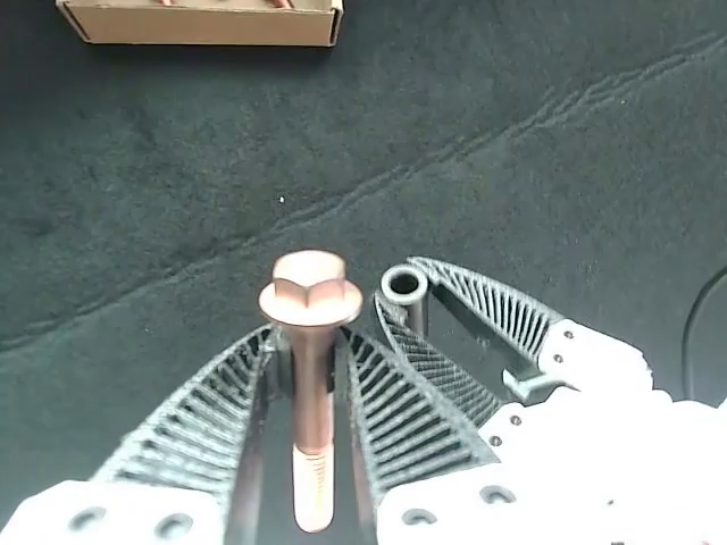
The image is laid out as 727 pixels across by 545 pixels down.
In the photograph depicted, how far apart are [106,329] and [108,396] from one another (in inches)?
1.46

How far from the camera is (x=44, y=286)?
0.29 m

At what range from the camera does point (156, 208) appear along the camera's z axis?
30.4 cm

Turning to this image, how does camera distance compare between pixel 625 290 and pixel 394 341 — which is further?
pixel 625 290

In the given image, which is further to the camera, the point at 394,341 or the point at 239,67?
the point at 239,67

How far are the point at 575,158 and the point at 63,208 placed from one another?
32.4 cm

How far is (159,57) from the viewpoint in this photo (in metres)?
0.31

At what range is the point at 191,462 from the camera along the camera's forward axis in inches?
3.17

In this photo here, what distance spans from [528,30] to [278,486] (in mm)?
338

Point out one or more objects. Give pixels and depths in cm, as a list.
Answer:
- bolt [310,301]: 11.0 cm

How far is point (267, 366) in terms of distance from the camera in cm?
11.0

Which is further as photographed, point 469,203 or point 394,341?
point 469,203

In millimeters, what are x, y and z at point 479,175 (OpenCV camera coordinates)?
(83, -59, 340)

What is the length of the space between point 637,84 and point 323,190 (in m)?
0.24

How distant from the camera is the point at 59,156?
0.974 feet

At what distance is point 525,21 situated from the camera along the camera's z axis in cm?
35.9

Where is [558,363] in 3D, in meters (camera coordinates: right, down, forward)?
(0.074, 0.035, 0.186)

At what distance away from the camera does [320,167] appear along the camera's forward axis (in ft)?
1.06
